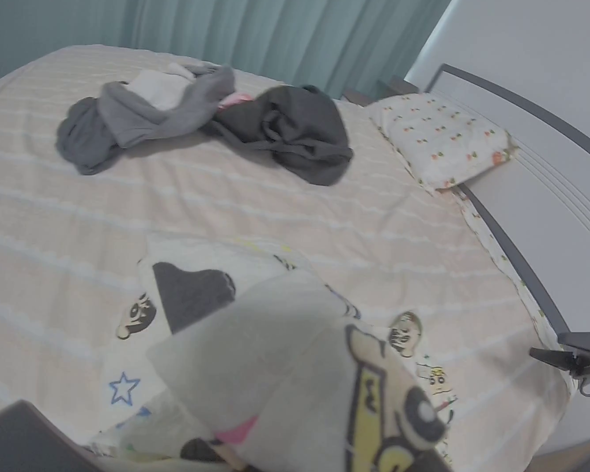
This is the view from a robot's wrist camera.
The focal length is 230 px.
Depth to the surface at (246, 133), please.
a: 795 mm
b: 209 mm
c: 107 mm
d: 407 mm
d
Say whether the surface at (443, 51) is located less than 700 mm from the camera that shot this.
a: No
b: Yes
a
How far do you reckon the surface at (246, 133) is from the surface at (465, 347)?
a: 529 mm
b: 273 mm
a
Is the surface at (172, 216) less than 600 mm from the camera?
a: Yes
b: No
a
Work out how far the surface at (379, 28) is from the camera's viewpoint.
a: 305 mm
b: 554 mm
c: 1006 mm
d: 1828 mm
c
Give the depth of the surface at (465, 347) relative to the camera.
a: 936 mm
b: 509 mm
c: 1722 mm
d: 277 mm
d
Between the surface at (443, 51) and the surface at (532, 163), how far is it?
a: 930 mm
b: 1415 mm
a
